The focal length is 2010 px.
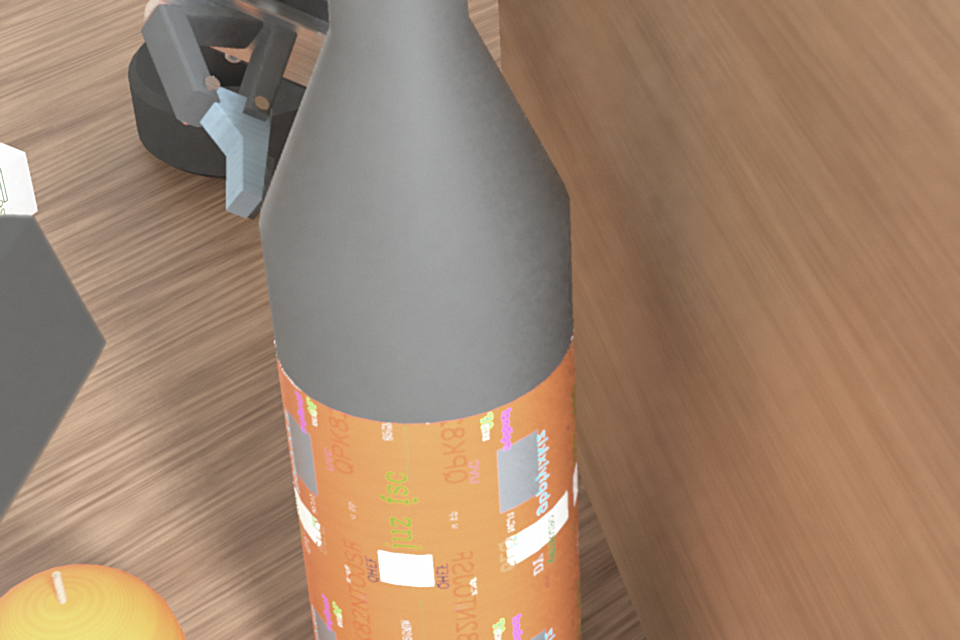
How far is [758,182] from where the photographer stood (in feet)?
1.42

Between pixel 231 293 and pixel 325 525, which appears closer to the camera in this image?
pixel 325 525

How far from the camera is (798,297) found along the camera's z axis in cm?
41.8

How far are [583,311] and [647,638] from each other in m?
0.10

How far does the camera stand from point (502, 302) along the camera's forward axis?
0.47 meters

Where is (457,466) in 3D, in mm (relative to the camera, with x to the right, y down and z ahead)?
(-5, 36, 491)

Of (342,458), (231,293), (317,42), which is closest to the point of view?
(342,458)

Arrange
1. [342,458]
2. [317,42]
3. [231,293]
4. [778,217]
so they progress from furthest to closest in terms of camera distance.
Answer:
1. [231,293]
2. [317,42]
3. [342,458]
4. [778,217]

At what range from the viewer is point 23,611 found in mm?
569

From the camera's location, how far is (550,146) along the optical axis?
2.110 feet

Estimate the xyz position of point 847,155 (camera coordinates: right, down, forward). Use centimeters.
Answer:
(6.8, -3.1, 37.4)

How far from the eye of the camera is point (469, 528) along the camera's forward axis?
1.651ft

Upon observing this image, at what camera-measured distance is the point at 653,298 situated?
0.54 metres

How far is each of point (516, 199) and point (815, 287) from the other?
87 millimetres

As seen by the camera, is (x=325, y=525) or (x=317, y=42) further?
(x=317, y=42)

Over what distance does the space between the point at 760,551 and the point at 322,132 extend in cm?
14.4

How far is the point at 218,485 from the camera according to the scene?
2.280 ft

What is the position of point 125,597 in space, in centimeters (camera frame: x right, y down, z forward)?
(-10.1, 7.9, 57.5)

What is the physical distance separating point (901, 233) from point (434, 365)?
5.79 inches

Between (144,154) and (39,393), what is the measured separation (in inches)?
24.76

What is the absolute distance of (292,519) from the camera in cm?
67.9

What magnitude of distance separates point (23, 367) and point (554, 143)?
39.7 cm
